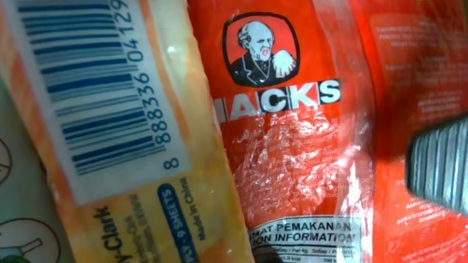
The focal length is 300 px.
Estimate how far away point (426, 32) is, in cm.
8.9
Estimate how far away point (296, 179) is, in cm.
7.9
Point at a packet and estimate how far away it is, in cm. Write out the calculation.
Position in the image: (149, 159)
Edges: (50, 179), (211, 114)
Span in pixels = sqrt((211 - 50)^2 + (179 - 114)^2) = 174 px
Physical span: about 2.5 cm
Depth = focal length * physical span / span in pixels = 300 * 2.5 / 174 = 4.3 cm
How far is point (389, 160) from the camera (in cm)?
8.8
